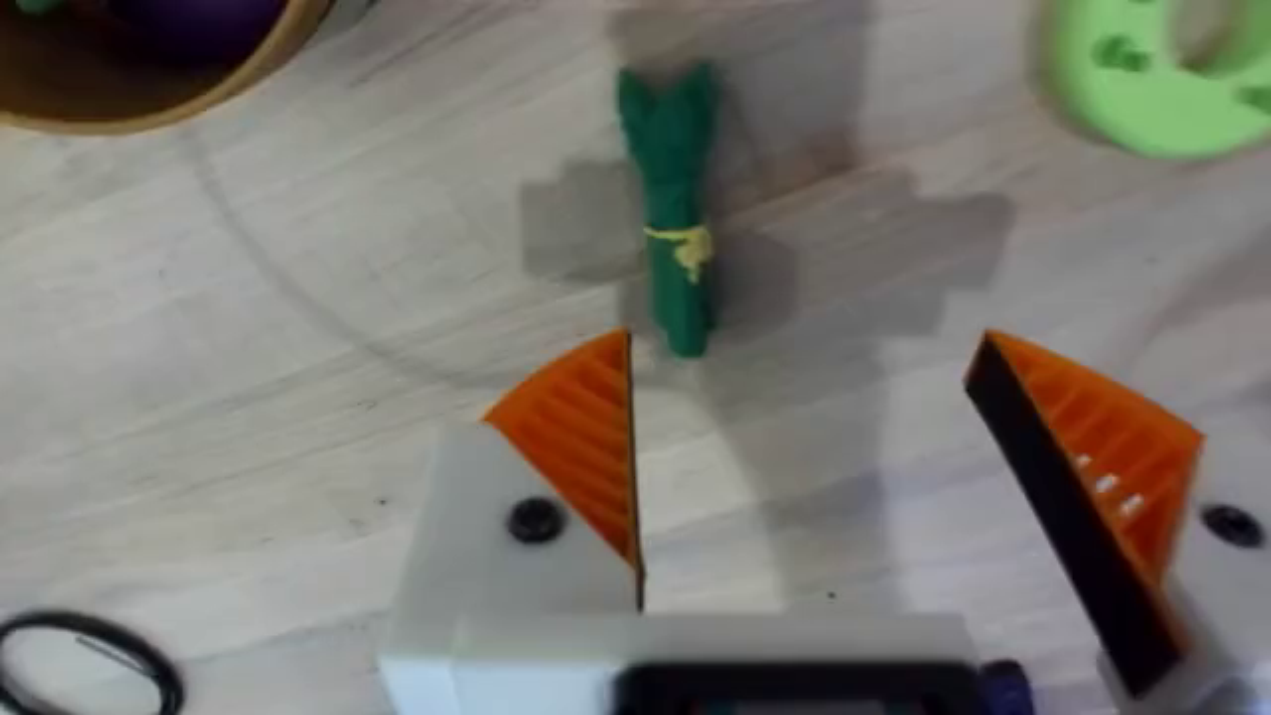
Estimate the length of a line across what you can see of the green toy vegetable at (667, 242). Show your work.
Real size: about 9.0 cm
Edge pixels: (667, 88), (667, 342)
Size in the image = 342 - 88 = 254 px
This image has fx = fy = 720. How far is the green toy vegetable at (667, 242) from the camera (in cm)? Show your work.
Depth = focal length * real size / size in the image = 720 * 9.0 / 254 = 25.5 cm
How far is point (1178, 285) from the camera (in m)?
0.275
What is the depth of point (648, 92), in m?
0.253
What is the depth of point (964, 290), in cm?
27.9
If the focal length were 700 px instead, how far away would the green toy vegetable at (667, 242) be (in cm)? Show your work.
Depth = focal length * real size / size in the image = 700 * 9.0 / 254 = 24.8 cm
